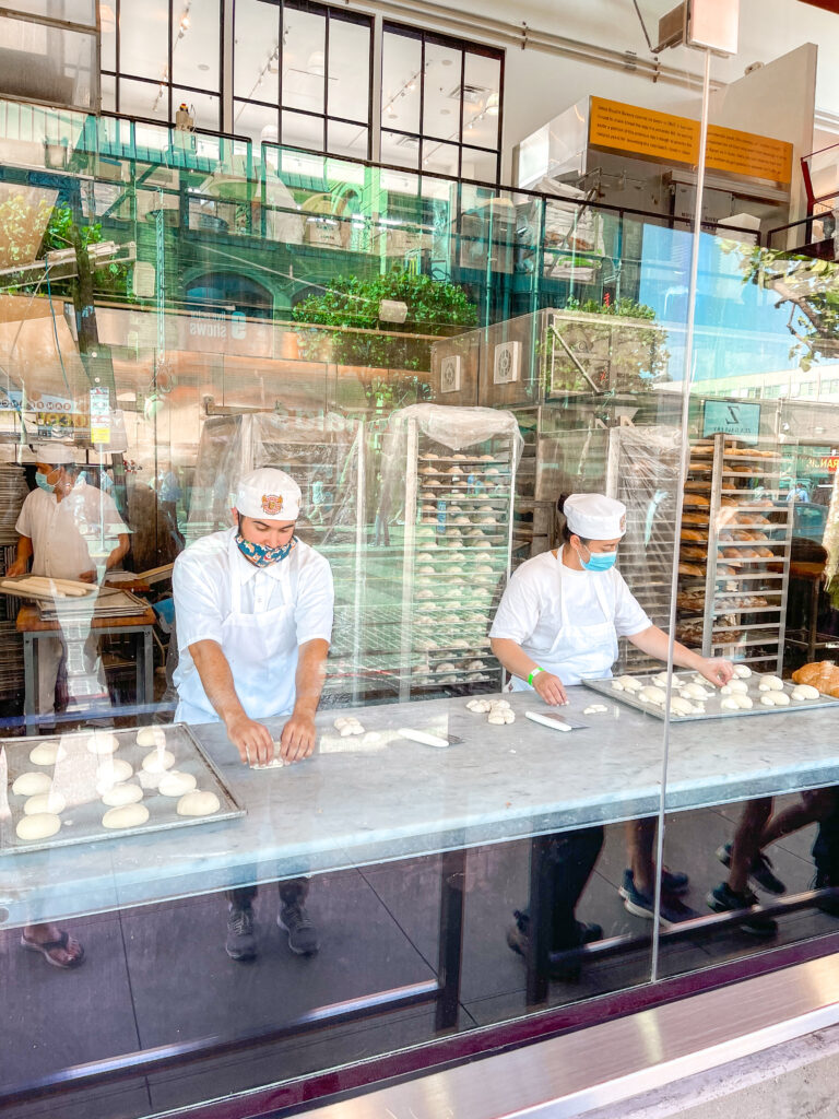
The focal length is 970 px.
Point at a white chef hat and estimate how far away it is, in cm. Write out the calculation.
Pixel: (269, 495)
Opposite edges: (236, 491), (299, 501)
Apparent size = sqrt((299 - 236)^2 + (501 - 491)^2) = 64 px
True size ≈ 19.1 cm
Distance from the camera = focal length * true size / apparent size = 970 * 19.1 / 64 = 289.5 cm
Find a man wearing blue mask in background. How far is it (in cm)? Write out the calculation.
Pixel: (257, 651)
Opposite edges: (249, 473), (252, 957)
Apparent size = sqrt((252 - 249)^2 + (957 - 473)^2) = 484 px
True size ≈ 145.5 cm
Distance from the camera = focal length * true size / apparent size = 970 * 145.5 / 484 = 291.6 cm
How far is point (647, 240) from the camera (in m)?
2.053
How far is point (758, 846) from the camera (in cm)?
262.0
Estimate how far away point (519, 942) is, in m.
2.238
